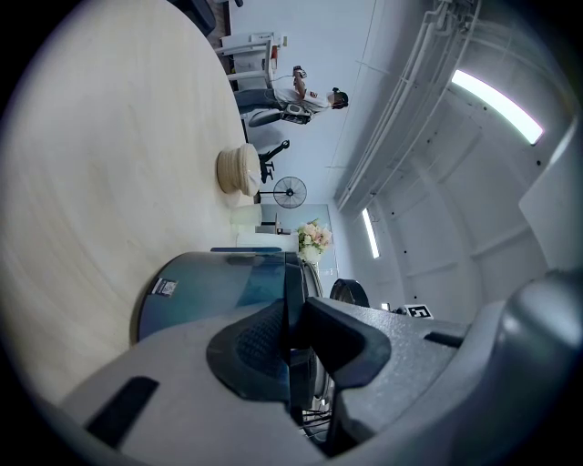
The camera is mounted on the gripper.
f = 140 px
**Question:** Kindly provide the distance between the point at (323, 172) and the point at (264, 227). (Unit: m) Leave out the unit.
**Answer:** 2.39

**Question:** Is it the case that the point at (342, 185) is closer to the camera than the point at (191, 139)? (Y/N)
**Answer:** N

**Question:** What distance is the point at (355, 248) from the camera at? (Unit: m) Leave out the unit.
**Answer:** 4.07

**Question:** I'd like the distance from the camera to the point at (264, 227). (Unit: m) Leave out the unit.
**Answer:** 4.08

